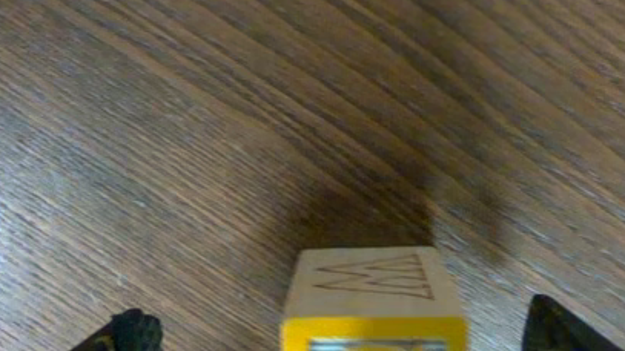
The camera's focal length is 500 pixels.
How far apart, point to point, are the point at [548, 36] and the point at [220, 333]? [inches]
Roughly 3.9 in in a straight line.

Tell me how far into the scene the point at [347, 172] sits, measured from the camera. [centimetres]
11.1 cm or so.

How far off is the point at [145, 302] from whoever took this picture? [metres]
Approximately 0.121 m.

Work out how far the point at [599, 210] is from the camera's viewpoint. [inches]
It's about 4.2 in away.

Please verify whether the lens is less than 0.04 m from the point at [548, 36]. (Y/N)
N

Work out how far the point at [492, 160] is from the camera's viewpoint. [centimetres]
Approximately 10.8 cm.

